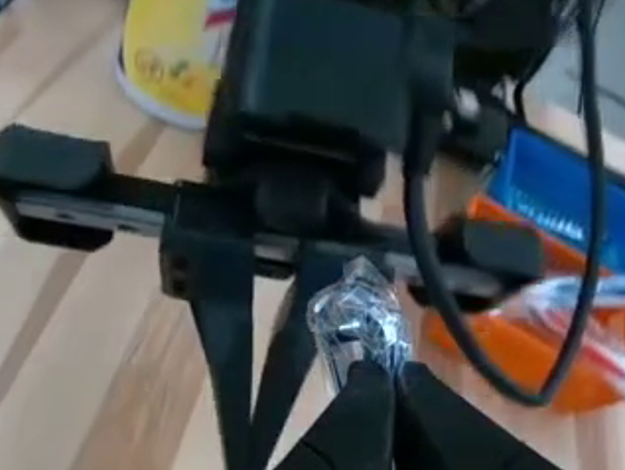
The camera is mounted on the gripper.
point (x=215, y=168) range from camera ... 20.0 centimetres.
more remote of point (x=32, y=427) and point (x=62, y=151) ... Point (x=32, y=427).
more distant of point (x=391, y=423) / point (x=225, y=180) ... Point (x=225, y=180).
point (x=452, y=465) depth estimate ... 6.8 centimetres.
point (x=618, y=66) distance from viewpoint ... 317.1 centimetres.
